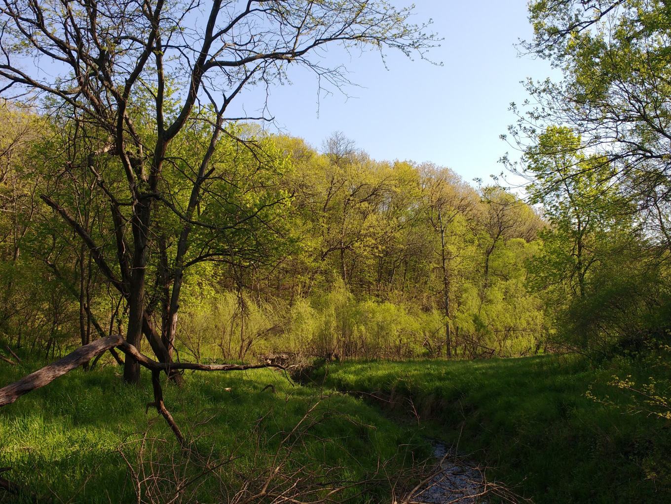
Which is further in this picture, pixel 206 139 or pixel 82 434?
pixel 206 139

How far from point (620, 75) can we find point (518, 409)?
22.8 feet

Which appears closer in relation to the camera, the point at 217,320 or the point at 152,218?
the point at 152,218

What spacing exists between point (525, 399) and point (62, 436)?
909 cm

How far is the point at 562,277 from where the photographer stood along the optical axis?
1497 centimetres

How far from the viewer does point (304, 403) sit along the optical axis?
9993 millimetres

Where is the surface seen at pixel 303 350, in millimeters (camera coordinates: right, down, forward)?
(-1361, 4141, 18142)

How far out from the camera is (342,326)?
19280 mm

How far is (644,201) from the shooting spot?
24.6 ft

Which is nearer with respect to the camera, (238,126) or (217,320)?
(238,126)

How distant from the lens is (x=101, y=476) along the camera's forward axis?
15.0 ft

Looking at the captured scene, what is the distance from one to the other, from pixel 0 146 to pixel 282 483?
34.0ft

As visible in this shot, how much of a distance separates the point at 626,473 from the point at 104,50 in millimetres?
9856

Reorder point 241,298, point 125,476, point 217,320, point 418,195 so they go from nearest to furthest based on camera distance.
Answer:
point 125,476 < point 241,298 < point 217,320 < point 418,195

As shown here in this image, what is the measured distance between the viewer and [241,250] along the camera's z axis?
9.57m

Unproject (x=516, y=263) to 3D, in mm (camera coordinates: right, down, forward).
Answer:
(11832, 730, 28062)

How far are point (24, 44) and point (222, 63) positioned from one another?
2.71 meters

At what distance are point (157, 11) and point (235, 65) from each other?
4.34 ft

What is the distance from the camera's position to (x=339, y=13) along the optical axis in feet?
23.5

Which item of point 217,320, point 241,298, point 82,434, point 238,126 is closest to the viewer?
point 82,434

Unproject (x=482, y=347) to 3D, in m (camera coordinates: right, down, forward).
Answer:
(6.61, 4.29, 19.26)

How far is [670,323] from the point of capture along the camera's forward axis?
26.0 feet

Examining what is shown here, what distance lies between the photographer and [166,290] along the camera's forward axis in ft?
31.6
